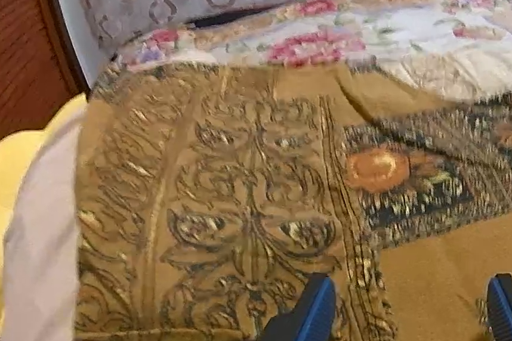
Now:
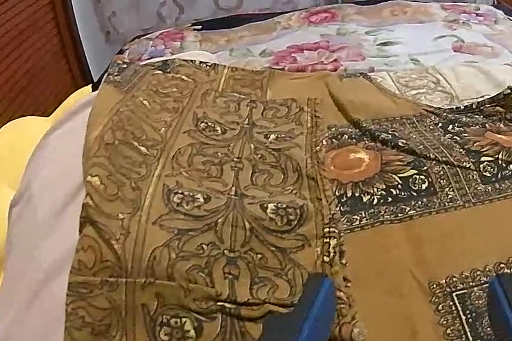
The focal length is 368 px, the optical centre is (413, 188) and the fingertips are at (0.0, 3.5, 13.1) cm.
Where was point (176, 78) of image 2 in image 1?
[173, 84]
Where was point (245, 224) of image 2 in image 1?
[267, 251]
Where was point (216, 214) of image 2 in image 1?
[233, 243]
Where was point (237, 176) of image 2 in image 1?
[251, 193]
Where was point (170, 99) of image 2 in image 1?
[167, 108]
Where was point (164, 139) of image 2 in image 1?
[165, 156]
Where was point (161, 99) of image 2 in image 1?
[157, 108]
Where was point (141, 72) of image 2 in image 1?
[134, 80]
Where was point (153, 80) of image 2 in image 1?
[147, 88]
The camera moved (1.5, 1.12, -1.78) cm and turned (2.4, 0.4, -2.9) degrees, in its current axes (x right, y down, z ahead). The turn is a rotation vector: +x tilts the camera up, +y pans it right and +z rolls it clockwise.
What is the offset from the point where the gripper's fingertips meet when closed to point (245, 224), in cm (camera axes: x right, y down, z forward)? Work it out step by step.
Match in image 1: (267, 251)
Lens distortion: large, but it mostly cancels out here
Without the rotation = (267, 251) rotated by (-2.4, -0.4, 2.9) degrees = (259, 260)
Shift in y = 260 − 224 = 36 px
Pixels from centre = 260 − 188 = 72 px
Depth = (focal length × move down − pixels from centre × move ahead) ÷ shift = (368 × 1.12 − 72 × (-1.78)) ÷ 36 = (412.16 − (-128.16)) ÷ 36 = 540.32 ÷ 36 = 15.0 cm
Right of the camera ≈ -7.4 cm
Down from the camera ≈ 1.6 cm
From the fingertips = (right, down, depth) − fingertips = (-7.4, 1.6, 15.0) − (0.0, 3.5, 13.1) = (-7.4, -1.9, 1.9) cm
Is that point where the fingertips would close? no
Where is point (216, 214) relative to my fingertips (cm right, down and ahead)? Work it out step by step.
Match in image 1: (233, 243)
Lens distortion: large, but it mostly cancels out here
Without the rotation = (233, 243) rotated by (-2.4, -0.4, 2.9) degrees = (226, 250)
Shift in y = 250 − 214 = 36 px
Pixels from centre = 250 − 188 = 62 px
Depth = (focal length × move down − pixels from centre × move ahead) ÷ shift = (368 × 1.12 − 62 × (-1.78)) ÷ 36 = (412.16 − (-110.36)) ÷ 36 = 522.52 ÷ 36 = 14.5 cm
Right of the camera ≈ -8.6 cm
Down from the camera ≈ 1.2 cm
From the fingertips = (right, down, depth) − fingertips = (-8.6, 1.2, 14.5) − (0.0, 3.5, 13.1) = (-8.6, -2.3, 1.4) cm
Is that point where the fingertips would close? no
